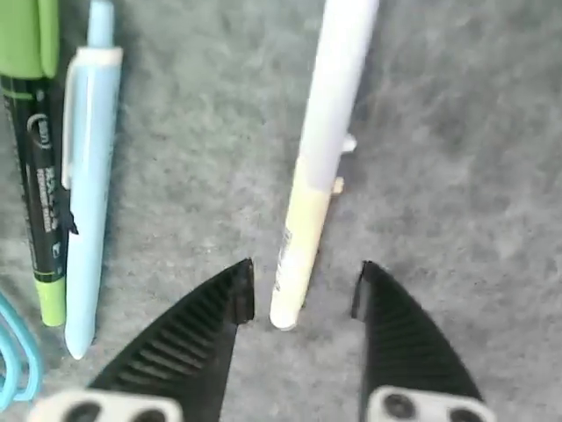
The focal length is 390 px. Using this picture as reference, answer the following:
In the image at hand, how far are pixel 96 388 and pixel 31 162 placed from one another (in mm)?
75

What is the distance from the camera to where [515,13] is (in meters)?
0.100

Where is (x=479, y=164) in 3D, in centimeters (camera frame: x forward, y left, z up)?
(12.1, -5.8, 1.4)

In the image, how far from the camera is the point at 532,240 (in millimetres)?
134

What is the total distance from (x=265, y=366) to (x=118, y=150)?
0.358ft

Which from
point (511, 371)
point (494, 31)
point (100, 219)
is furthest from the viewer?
point (511, 371)

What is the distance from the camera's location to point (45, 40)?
102 millimetres

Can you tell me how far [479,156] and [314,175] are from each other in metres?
0.051

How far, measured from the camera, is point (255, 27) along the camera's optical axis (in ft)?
0.344

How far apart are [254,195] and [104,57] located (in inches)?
2.26

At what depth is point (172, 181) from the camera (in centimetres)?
13.0

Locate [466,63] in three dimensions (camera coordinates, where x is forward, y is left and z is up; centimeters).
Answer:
(10.7, -4.7, 4.0)

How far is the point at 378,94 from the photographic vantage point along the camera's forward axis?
11.2cm

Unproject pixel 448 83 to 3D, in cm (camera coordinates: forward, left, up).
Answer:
(10.9, -4.3, 3.5)

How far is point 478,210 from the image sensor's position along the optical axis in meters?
0.129

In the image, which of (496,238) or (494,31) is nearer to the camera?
(494,31)

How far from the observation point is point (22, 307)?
0.540 feet

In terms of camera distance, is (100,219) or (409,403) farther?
(100,219)

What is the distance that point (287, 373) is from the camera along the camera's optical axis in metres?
0.177

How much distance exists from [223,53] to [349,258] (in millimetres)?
79

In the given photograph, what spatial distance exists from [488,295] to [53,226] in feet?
0.511

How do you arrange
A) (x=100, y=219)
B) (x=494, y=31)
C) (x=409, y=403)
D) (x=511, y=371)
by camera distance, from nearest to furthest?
(x=409, y=403), (x=494, y=31), (x=100, y=219), (x=511, y=371)
